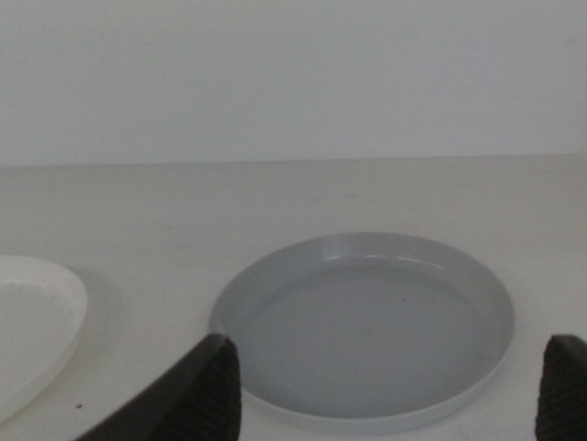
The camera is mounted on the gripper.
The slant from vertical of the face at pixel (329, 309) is 90°.
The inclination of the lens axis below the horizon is 27°.
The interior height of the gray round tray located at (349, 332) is 16 mm.
